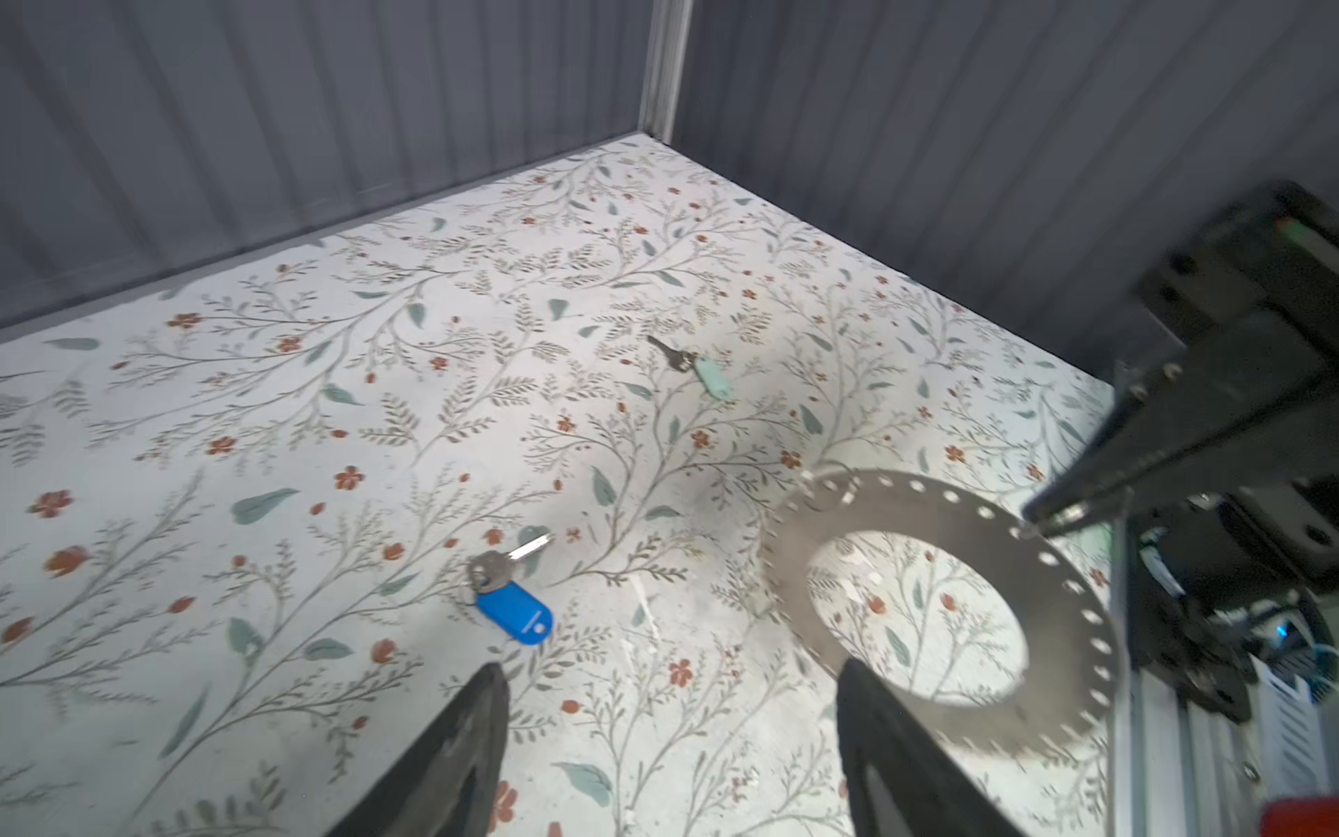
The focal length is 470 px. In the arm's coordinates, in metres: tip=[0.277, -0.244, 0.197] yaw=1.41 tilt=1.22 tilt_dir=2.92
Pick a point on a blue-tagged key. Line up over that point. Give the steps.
Blue-tagged key: pixel (509, 605)
Going straight down, the gripper lands at: (608, 804)
Offset right in the picture: about -0.063 m
Offset up in the picture: about 0.084 m
Picture right, in the arm's axes = (cos(yaw), sin(yaw)) = (cos(1.41), sin(1.41)) = (0.160, 0.987)
Picture up, in the arm's axes = (-sin(yaw), cos(yaw)) = (-0.987, 0.160)
Move = offset right * picture right + offset up * picture up = -0.063 * (0.160, 0.987) + 0.084 * (-0.987, 0.160) = (-0.093, -0.049) m
New position = tip + move = (0.277, -0.244) + (-0.093, -0.049) = (0.184, -0.293) m
Length of the move = sqrt((-0.093)^2 + (-0.049)^2) = 0.105 m
Lined up to begin with (within 0.02 m)? 0.105 >= 0.02, so no
